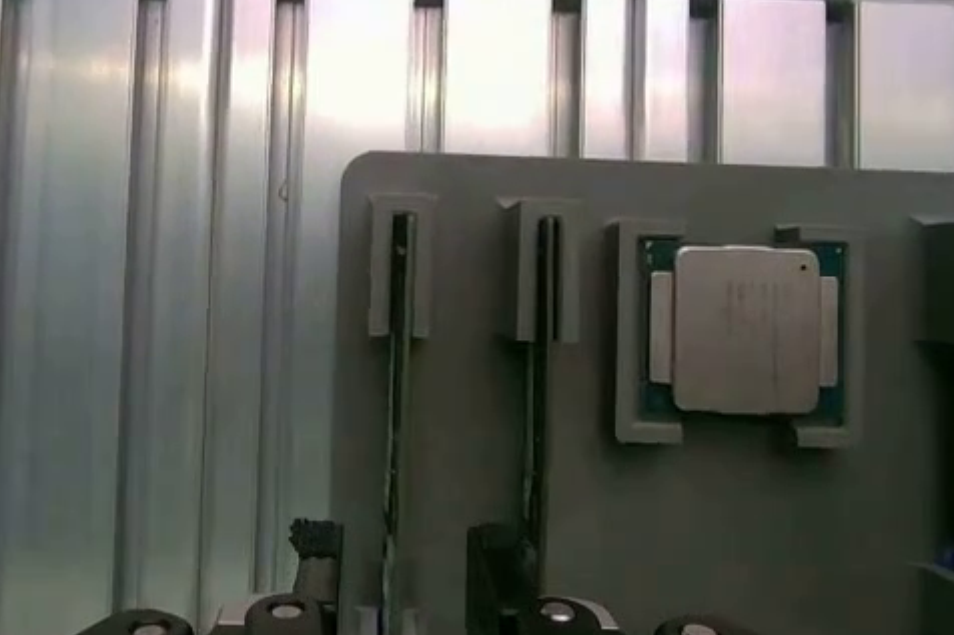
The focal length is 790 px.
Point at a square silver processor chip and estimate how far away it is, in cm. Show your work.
Pixel: (744, 305)
Edge pixels: (745, 247), (745, 413)
Apparent span = 413 - 247 = 166 px
Actual span ≈ 4.2 cm
Depth = focal length × actual span / apparent span = 790 × 4.2 / 166 = 20.0 cm
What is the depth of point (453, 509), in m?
0.211
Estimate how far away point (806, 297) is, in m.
0.200
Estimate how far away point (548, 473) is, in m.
0.211
